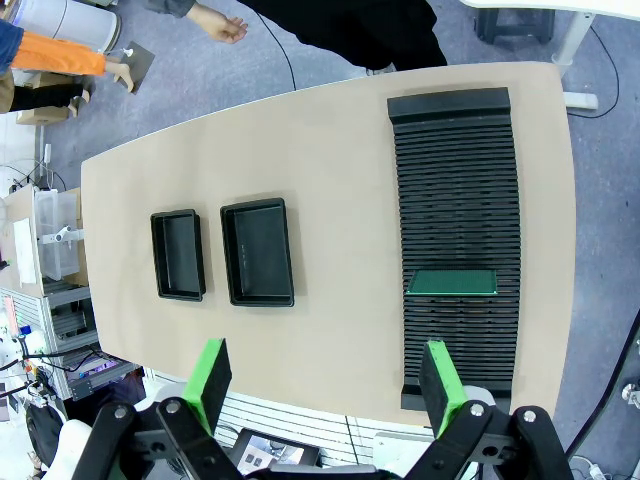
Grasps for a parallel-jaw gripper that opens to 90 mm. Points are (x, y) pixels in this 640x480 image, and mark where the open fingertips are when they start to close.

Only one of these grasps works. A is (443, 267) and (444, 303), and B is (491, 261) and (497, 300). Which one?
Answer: A

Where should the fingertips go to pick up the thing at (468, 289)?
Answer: [[434, 305], [460, 265]]

